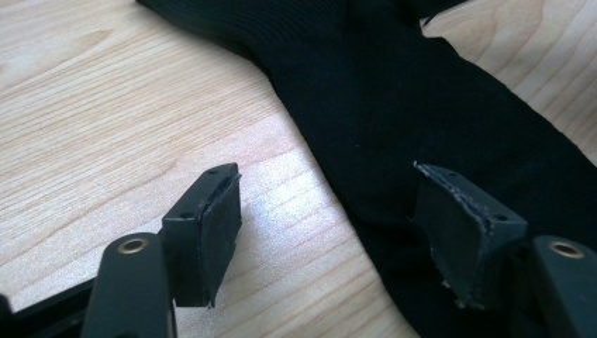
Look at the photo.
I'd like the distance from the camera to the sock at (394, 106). around 4.5 in
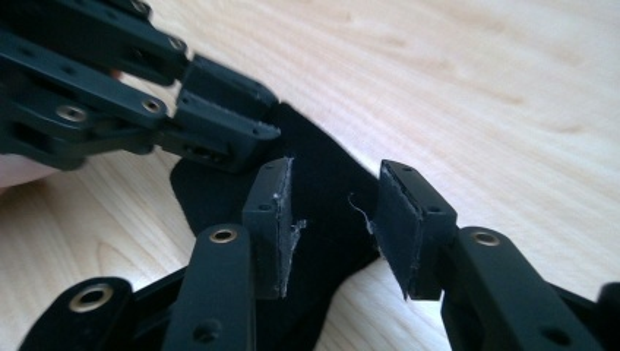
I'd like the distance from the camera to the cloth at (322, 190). around 5.2 in
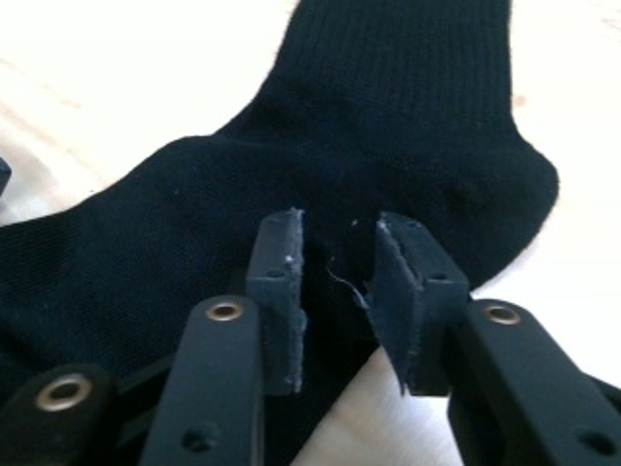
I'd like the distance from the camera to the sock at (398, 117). around 4.8 in
